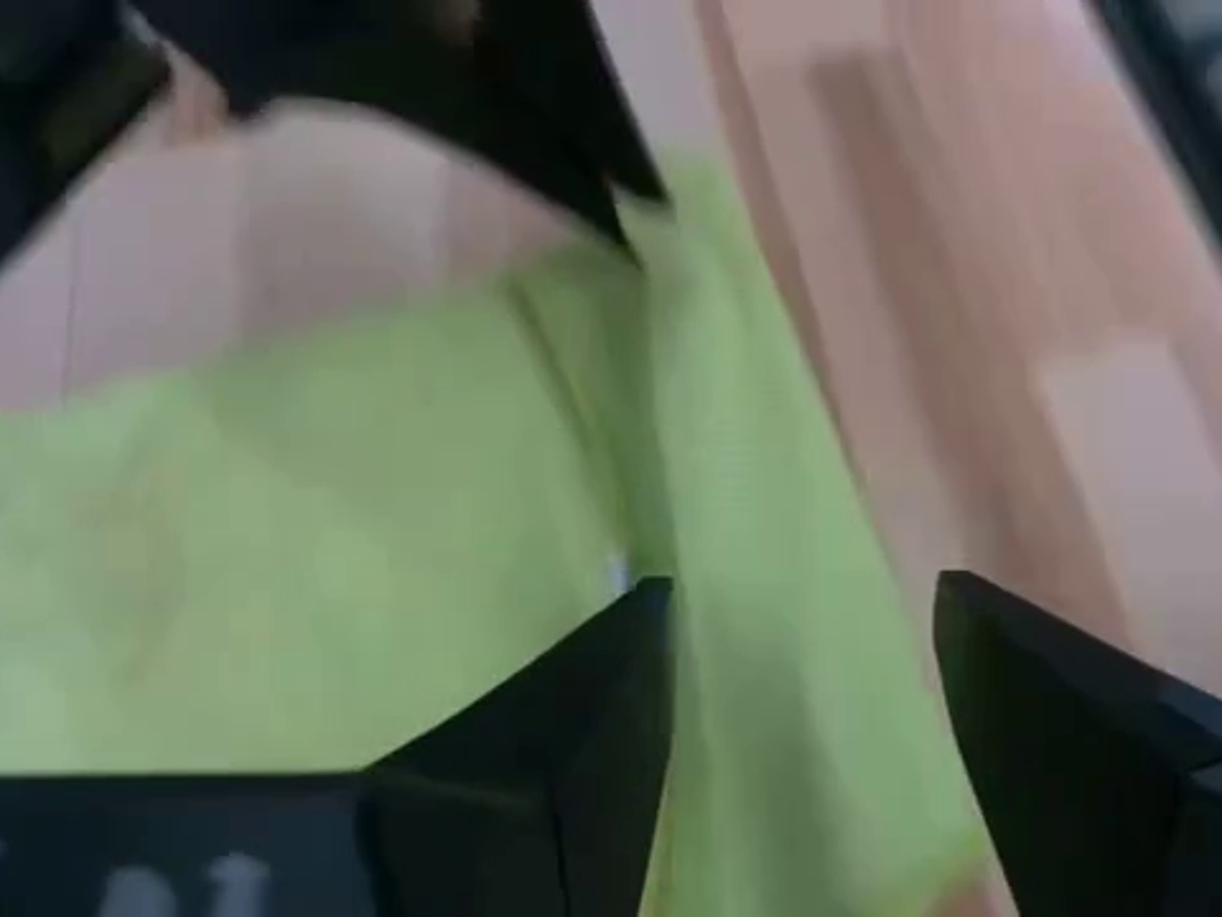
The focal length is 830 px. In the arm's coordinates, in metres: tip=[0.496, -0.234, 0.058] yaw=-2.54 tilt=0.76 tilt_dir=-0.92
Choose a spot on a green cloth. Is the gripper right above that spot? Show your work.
Green cloth: at (245, 559)
Where the gripper would land: (792, 677)
Error right in the picture ≈ -0.115 m
Error up in the picture ≈ 0.025 m
Picture right, in the arm's axes = (cos(yaw), sin(yaw)) = (cos(-2.54), sin(-2.54)) = (-0.824, -0.566)
Picture up, in the arm's axes = (-sin(yaw), cos(yaw)) = (0.566, -0.824)
Move = error right * picture right + error up * picture up = -0.115 * (-0.824, -0.566) + 0.025 * (0.566, -0.824) = (0.109, 0.044) m
New position = tip + move = (0.496, -0.234) + (0.109, 0.044) = (0.605, -0.190) m
Distance to move = sqrt(0.109^2 + 0.044^2) = 0.118 m
Lined up (within 0.02 m)? 0.118 >= 0.02, so no
